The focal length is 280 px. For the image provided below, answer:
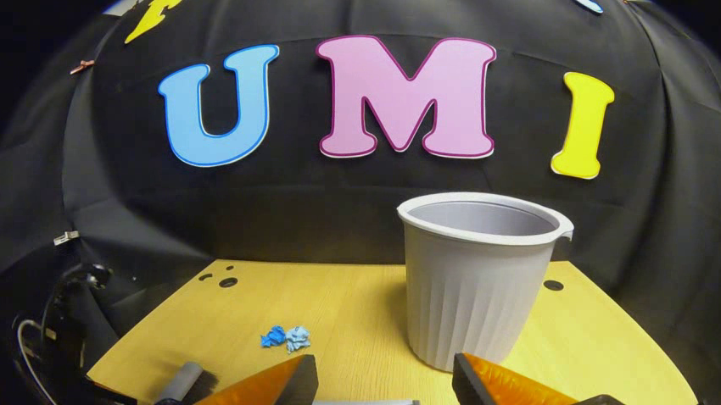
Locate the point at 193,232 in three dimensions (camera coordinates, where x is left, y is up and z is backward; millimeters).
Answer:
(485, -79, -679)

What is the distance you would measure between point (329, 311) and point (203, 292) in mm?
347

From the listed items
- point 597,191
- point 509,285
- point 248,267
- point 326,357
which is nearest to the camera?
point 509,285

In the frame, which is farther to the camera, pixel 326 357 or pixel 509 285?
pixel 326 357

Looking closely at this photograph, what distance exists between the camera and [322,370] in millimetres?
333

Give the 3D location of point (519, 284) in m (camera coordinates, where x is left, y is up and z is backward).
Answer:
(-0.166, -0.092, -0.237)

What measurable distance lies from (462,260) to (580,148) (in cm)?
51.7

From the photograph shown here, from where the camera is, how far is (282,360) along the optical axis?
354 millimetres

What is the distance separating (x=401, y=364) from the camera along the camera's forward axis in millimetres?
338

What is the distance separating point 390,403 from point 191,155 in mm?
710

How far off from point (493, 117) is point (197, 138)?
66.3cm

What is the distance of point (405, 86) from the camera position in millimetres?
483

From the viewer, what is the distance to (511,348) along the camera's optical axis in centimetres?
29.2

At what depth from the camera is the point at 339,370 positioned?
33.2 centimetres

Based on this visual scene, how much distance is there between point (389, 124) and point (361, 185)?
162mm

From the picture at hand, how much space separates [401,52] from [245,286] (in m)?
0.684

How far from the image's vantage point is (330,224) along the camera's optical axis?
64.3 cm

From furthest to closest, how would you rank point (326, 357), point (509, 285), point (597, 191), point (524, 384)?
point (597, 191)
point (326, 357)
point (509, 285)
point (524, 384)

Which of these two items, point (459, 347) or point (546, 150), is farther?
point (546, 150)

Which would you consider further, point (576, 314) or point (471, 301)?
point (576, 314)

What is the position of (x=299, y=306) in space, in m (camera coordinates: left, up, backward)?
(0.132, -0.240, -0.516)

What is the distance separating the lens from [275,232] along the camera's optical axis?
0.666 metres

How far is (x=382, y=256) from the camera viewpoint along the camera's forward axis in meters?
0.662
